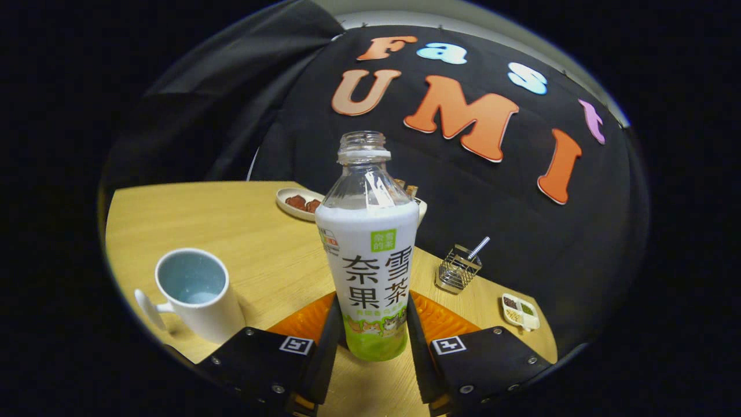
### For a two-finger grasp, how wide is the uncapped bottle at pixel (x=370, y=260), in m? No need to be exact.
0.05

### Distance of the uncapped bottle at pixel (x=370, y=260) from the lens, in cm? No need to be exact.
9

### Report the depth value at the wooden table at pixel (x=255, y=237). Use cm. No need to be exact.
28

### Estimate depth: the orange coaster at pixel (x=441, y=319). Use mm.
95

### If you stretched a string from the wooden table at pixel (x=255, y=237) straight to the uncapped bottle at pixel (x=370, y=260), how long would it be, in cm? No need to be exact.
28

